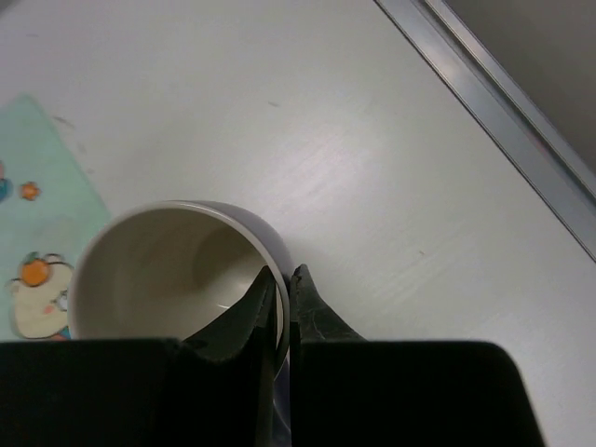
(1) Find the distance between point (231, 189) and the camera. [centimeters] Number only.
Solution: 29.0
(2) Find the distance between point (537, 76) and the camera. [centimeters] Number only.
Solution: 27.4
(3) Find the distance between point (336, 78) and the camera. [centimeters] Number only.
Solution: 28.8
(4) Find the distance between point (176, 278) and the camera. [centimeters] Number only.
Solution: 17.9
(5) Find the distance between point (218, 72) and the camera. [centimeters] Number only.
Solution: 30.0
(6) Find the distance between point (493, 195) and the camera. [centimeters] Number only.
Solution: 26.8
